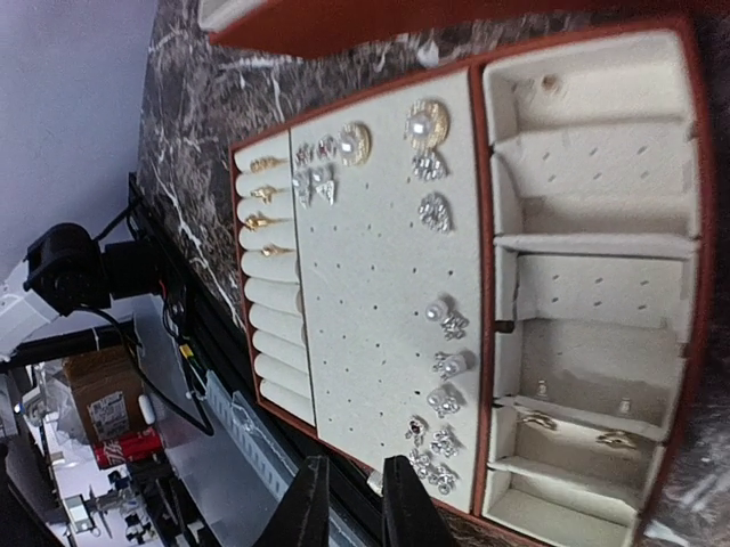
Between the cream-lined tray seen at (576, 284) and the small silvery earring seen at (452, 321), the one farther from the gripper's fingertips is the cream-lined tray.
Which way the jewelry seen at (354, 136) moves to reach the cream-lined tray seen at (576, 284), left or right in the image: right.
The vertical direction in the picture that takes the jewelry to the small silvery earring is down.
